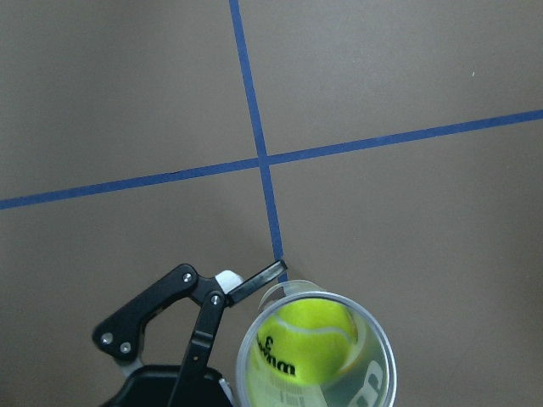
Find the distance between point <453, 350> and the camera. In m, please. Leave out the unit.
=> 0.385
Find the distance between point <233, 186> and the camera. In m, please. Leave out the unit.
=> 0.409
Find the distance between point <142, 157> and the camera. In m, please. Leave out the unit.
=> 0.415
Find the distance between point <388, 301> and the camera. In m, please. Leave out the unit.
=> 0.392
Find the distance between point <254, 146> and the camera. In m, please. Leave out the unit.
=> 0.414
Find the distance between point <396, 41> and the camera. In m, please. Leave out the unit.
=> 0.427
